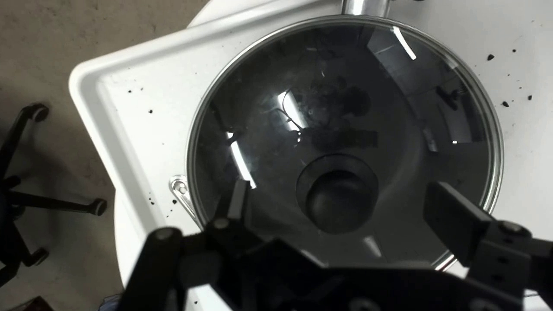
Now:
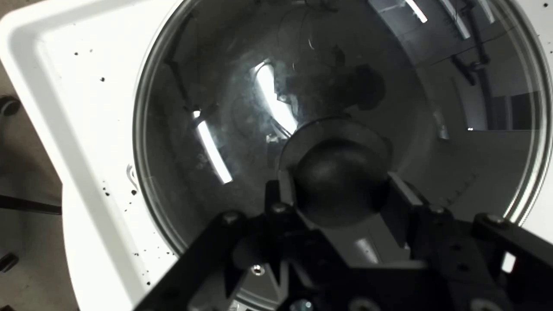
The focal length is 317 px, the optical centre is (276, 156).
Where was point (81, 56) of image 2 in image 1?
[134, 93]
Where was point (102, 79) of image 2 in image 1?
[150, 111]
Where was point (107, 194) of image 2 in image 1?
[152, 203]
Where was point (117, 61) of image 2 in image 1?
[163, 97]
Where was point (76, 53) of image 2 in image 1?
[129, 91]
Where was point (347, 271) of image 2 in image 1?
on the gripper
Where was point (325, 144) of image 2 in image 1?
[335, 180]
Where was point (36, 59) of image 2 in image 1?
[97, 96]
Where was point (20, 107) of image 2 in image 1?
[49, 114]
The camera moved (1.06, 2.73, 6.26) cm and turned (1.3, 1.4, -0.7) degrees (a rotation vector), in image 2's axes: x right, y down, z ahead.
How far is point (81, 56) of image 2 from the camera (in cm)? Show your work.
Same point in image 1: (134, 93)
Lens distortion: small
Corrected for the turn = (134, 93) rotated by (-1.3, -1.4, 0.7) degrees = (126, 98)
Disparity in x = 126 - 81 = 45 px
Pixels from centre = 126 - 276 = -150 px
Depth = (focal length * move right - pixels from centre * move ahead) / disparity = (317 * 1.06 - (-150) * 6.26) / 45 = (336.02 - (-939)) / 45 = 1275.02 / 45 = 28.3 cm
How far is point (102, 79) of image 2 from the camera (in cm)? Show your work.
Same point in image 1: (150, 111)
Lens distortion: small
Corrected for the turn = (150, 111) rotated by (-1.3, -1.4, 0.7) degrees = (142, 116)
Disparity in x = 142 - 102 = 40 px
Pixels from centre = 142 - 276 = -134 px
Depth = (focal length * move right - pixels from centre * move ahead) / disparity = (317 * 1.06 - (-134) * 6.26) / 40 = (336.02 - (-838.84)) / 40 = 1174.86 / 40 = 29.4 cm
